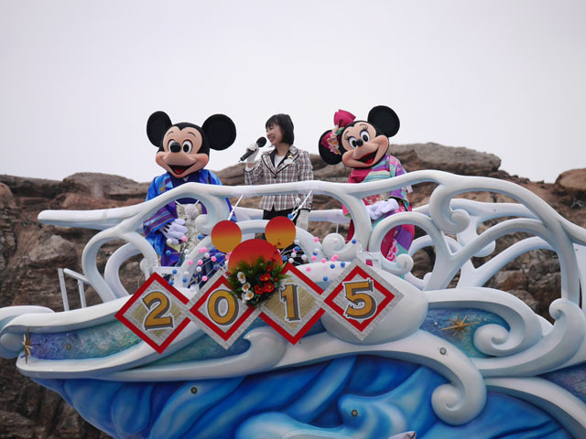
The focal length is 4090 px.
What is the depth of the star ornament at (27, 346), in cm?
3280.0
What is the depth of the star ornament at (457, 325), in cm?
3220.0
